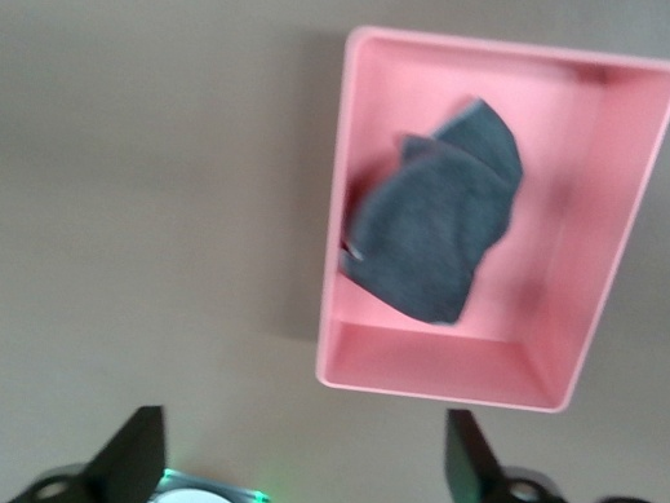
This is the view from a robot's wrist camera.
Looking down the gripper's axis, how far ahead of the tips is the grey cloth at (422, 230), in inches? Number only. 13.2
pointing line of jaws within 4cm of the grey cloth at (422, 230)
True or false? false
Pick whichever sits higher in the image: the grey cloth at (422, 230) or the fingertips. the grey cloth at (422, 230)
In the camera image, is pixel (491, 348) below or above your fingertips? above
